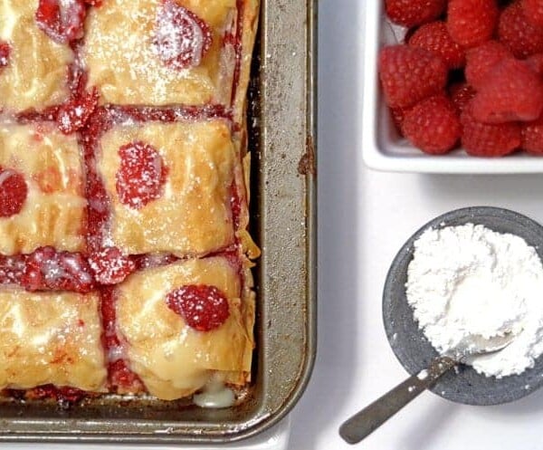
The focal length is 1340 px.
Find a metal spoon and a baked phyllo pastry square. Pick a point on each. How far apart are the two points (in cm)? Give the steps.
Metal spoon: pixel (414, 388), depth ≈ 52.3 cm
Baked phyllo pastry square: pixel (185, 326), depth ≈ 53.2 cm
Offset in the image plane ≈ 9.3 cm
Depth offset = 53.2 − 52.3 = 0.9 cm
Distance = √(offset in the image plane² + depth offset²) = √(9.3² + 0.9²) = 9.3 cm
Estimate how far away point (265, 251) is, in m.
0.533
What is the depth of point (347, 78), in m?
0.555
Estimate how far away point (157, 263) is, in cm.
54.0
